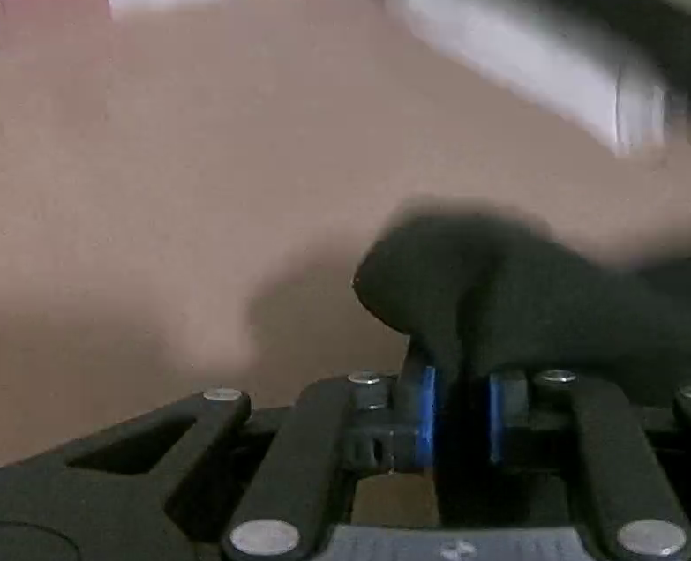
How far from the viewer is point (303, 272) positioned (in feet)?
1.067

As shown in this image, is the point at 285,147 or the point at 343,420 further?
the point at 285,147

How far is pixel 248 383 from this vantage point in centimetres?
27.7

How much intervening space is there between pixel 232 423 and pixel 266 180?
0.295 m

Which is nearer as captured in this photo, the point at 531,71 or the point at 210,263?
the point at 210,263

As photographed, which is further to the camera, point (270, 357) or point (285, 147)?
point (285, 147)

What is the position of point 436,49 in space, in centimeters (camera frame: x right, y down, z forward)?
(7.1, -18.6, 50.6)

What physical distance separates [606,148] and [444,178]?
123 millimetres

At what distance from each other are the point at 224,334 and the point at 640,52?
311mm

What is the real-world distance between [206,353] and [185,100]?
0.716 ft

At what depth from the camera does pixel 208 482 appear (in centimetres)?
8.3

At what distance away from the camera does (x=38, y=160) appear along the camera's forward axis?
38.3 cm

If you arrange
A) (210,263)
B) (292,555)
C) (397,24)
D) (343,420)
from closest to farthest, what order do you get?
(292,555)
(343,420)
(210,263)
(397,24)

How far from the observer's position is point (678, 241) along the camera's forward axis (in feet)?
1.135

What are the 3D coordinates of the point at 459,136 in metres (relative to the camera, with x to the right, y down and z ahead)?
(0.073, -0.093, 0.415)

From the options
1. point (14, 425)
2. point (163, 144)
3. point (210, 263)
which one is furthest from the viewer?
point (163, 144)

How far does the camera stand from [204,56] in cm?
48.1

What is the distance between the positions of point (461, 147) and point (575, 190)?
0.077 meters

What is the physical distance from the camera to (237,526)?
2.70 inches

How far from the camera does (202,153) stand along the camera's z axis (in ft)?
1.288

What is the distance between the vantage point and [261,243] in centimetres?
34.0

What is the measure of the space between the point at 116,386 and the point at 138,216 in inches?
4.43

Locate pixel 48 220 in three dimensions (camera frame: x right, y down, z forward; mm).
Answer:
(-169, -29, 345)
